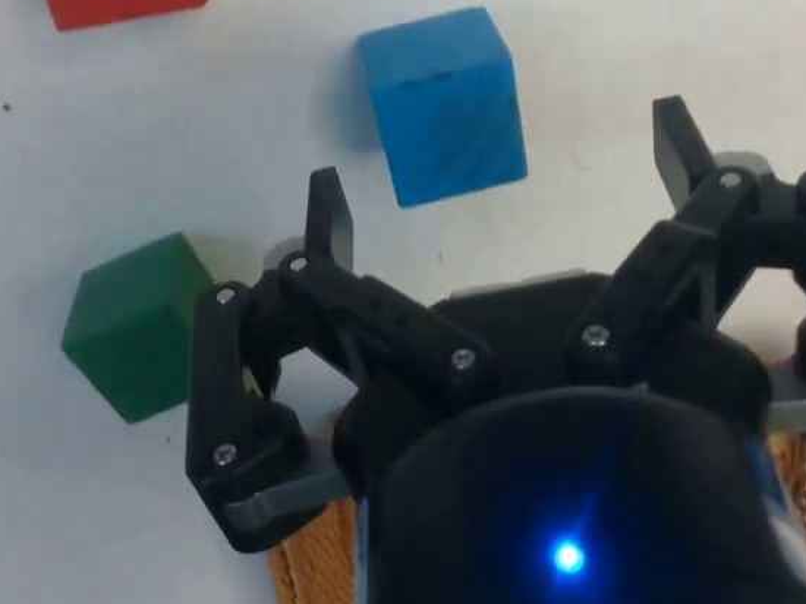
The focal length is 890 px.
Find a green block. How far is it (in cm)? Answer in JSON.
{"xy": [126, 334], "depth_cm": 34.7}
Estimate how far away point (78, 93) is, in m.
0.344
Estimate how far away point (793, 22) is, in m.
0.350
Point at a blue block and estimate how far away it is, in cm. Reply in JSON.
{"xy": [438, 74], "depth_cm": 29.4}
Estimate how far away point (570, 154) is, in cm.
37.6
